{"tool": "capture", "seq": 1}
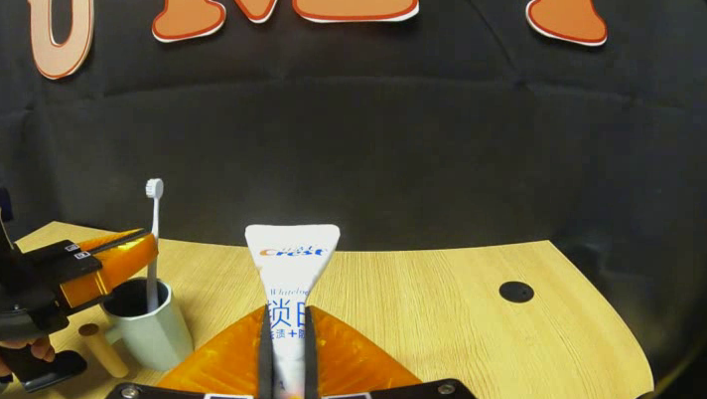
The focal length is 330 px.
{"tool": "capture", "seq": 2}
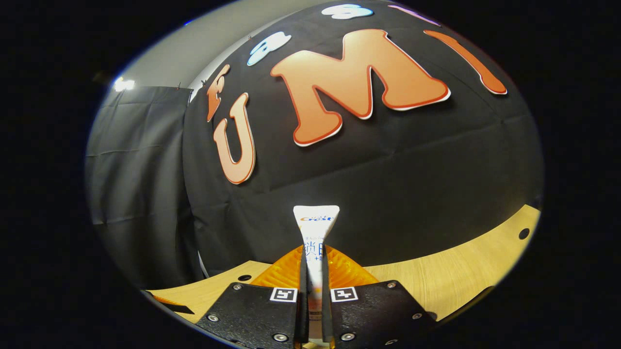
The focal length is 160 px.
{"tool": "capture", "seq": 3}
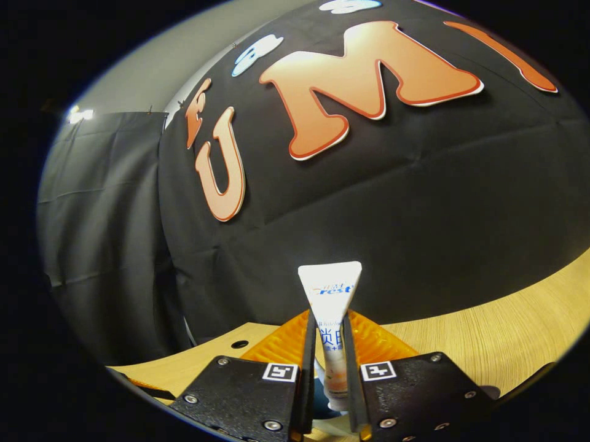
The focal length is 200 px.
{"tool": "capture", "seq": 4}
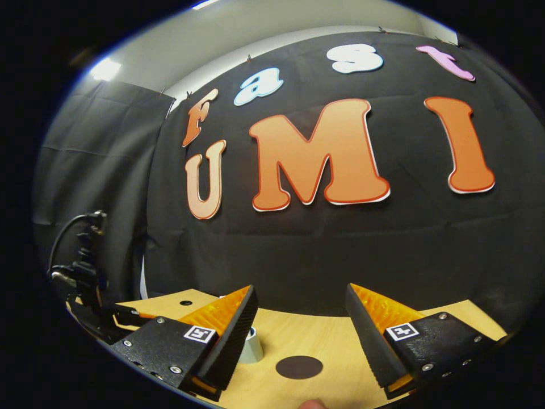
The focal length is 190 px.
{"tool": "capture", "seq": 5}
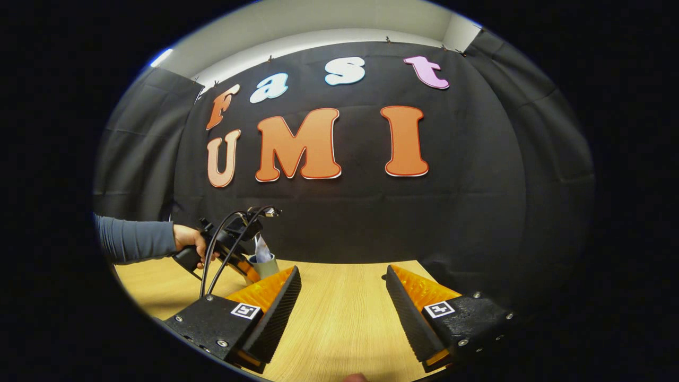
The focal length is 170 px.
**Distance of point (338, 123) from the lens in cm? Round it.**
57 cm.

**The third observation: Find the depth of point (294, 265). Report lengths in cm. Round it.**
40 cm.

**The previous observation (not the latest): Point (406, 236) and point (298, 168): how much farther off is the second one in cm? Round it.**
14 cm.

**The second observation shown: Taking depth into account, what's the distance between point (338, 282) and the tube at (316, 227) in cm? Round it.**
8 cm.

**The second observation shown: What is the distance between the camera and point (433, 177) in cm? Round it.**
22 cm.

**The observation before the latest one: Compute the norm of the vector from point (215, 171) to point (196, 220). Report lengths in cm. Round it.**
24 cm.

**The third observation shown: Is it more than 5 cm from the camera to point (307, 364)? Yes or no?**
Yes.

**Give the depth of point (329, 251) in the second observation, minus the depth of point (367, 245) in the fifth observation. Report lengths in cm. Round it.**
-47 cm.

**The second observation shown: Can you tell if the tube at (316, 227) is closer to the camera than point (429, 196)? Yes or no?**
Yes.

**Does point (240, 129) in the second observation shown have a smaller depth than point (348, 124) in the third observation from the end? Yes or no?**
No.

